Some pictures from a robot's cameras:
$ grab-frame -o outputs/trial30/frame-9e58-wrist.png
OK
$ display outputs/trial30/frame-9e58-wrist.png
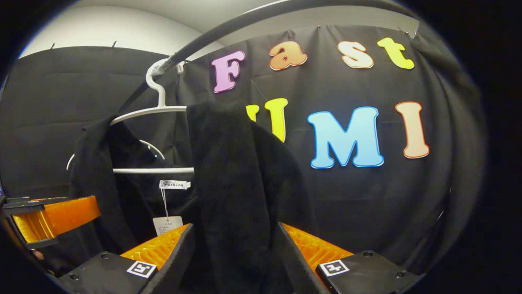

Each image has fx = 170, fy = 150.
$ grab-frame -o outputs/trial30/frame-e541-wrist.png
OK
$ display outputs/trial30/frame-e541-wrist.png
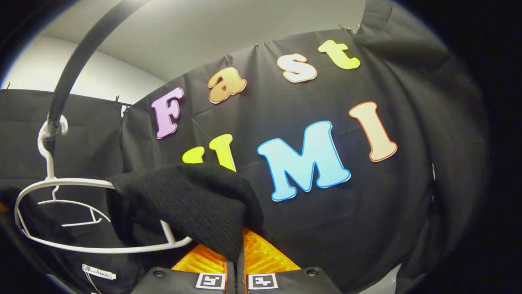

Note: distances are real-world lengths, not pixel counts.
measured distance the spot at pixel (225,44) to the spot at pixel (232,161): 2165 millimetres
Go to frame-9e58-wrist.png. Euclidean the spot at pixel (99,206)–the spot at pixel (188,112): 201 millimetres
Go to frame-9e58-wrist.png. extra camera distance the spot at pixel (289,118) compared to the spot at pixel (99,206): 676 millimetres
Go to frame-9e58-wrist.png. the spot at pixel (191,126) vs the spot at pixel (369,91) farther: The spot at pixel (369,91)
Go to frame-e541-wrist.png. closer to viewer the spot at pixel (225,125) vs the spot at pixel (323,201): The spot at pixel (323,201)
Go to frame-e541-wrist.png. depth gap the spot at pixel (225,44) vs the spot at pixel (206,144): 1164 millimetres
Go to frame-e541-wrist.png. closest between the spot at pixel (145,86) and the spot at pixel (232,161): The spot at pixel (232,161)
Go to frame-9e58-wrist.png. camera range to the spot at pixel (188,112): 208 millimetres
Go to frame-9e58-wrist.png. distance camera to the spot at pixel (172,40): 1699 millimetres
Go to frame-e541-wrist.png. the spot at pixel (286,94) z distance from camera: 749 millimetres
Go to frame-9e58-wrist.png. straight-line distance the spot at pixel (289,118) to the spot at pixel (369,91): 452 millimetres
